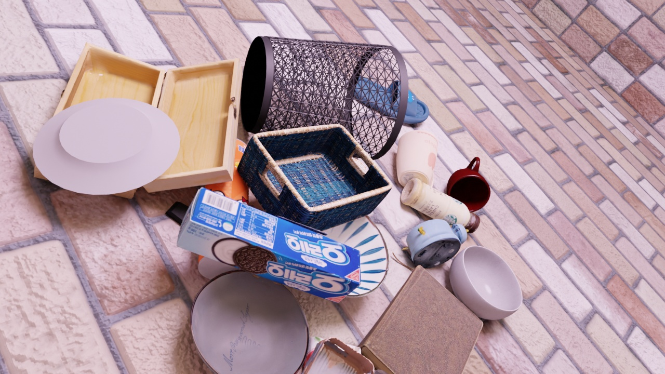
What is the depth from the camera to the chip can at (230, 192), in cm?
67.4
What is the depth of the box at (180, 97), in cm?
70.4
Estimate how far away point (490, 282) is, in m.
0.815
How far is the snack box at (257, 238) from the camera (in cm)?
59.1
